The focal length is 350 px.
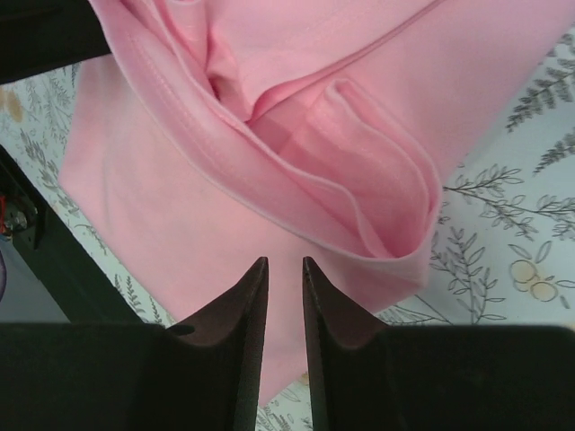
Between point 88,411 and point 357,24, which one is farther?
point 357,24

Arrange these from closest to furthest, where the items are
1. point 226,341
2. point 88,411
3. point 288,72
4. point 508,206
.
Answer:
point 88,411, point 226,341, point 508,206, point 288,72

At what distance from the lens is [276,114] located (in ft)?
0.555

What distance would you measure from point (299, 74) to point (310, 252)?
86mm

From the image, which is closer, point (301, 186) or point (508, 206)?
point (508, 206)

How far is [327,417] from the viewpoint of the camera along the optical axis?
7.2cm

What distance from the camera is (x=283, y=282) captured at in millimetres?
201

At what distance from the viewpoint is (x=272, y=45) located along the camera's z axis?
0.155 meters

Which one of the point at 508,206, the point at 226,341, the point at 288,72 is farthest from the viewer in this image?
the point at 288,72

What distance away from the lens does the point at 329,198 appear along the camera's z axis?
157 millimetres

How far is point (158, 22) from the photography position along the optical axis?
0.537ft

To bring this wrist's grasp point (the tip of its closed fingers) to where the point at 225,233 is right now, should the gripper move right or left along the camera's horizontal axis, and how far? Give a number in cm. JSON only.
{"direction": "left", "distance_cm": 3.8}

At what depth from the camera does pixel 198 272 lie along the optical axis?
24.3 centimetres

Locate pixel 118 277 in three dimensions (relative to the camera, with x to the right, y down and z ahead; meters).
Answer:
(-0.151, 0.051, 0.312)

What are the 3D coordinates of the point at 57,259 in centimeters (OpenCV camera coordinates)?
(-24.8, 4.3, 37.5)

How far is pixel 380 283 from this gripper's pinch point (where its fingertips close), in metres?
0.044

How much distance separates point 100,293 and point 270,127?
269mm

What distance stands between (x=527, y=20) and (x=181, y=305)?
0.253 meters

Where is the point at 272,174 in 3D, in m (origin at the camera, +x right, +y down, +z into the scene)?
(-0.007, -0.020, 0.160)

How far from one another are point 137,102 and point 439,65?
0.603ft

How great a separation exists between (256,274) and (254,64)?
9.6 centimetres

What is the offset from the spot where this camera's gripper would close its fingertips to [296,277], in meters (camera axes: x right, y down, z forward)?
(0.006, 0.013, 0.046)

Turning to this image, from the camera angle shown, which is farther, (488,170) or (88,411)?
(488,170)

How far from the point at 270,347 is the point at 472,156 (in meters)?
0.154

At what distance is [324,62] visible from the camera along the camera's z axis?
14.9cm

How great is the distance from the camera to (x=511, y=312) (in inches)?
5.68

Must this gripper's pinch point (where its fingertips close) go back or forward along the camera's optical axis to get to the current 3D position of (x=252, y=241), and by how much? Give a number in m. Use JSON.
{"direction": "forward", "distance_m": 0.058}
